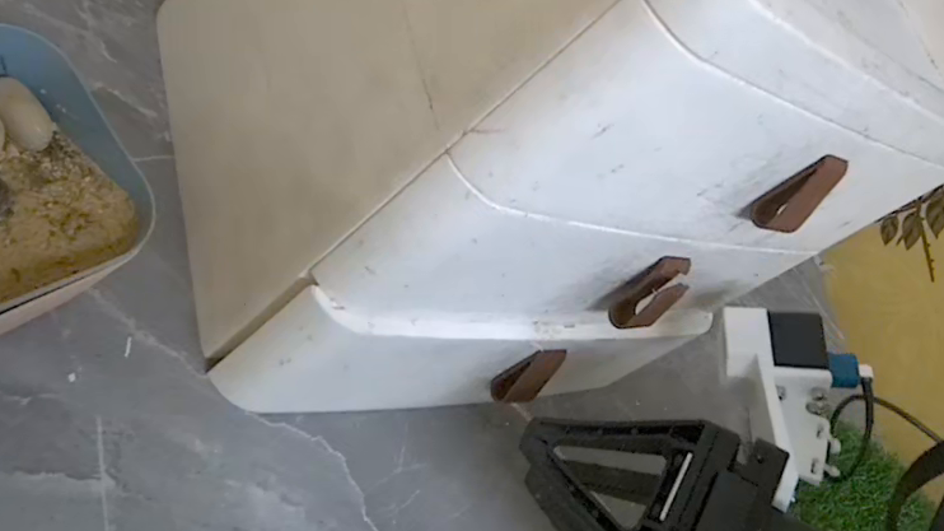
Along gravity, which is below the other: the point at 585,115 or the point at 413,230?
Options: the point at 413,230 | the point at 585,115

the point at 413,230

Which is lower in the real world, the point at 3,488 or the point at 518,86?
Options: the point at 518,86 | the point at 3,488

the point at 3,488

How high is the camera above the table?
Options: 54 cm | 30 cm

30 cm

